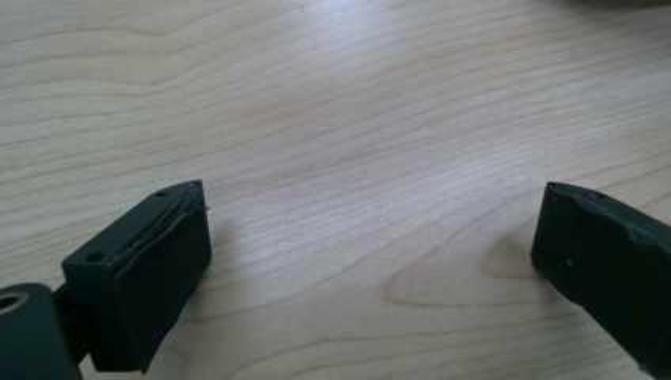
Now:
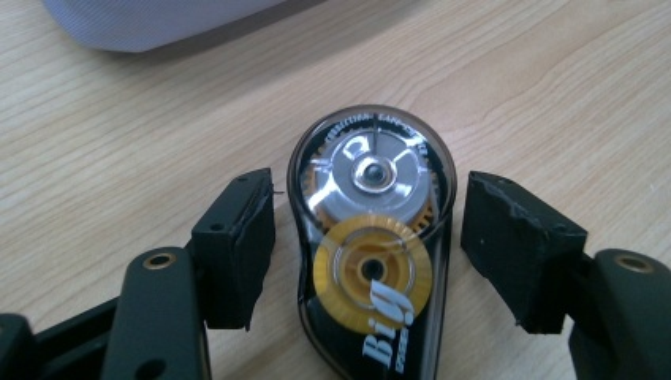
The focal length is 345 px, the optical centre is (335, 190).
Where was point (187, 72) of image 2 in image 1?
[639, 23]
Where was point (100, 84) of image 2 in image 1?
[549, 15]
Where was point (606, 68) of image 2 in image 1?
out of view
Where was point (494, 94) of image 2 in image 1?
out of view
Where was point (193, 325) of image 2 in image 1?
on the gripper
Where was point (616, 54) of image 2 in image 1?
out of view
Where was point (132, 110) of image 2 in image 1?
[588, 45]
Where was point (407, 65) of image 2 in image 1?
out of view
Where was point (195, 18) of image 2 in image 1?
out of view
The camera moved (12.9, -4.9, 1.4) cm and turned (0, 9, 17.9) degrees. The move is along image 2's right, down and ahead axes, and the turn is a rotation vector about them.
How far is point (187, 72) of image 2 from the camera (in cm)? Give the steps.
In image 1: (639, 23)
Lens distortion: small
With the camera's turn undone = (639, 23) rotated by (0, -9, -17.9) degrees = (498, -29)
Disparity in x = 498 - 187 = 311 px
Pixels from centre = 498 - 335 = 163 px
Depth = (focal length * move right - pixels from centre * move ahead) / disparity = (345 * 12.9 - 163 * 1.4) / 311 = (4450.5 - 228.2) / 311 = 4222.3 / 311 = 13.6 cm
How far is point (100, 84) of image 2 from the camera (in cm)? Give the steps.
In image 1: (549, 15)
Lens distortion: small
With the camera's turn undone = (549, 15) rotated by (0, -9, -17.9) degrees = (423, -19)
Disparity in x = 423 - 100 = 323 px
Pixels from centre = 423 - 335 = 88 px
Depth = (focal length * move right - pixels from centre * move ahead) / disparity = (345 * 12.9 - 88 * 1.4) / 323 = (4450.5 - 123.2) / 323 = 4327.3 / 323 = 13.4 cm
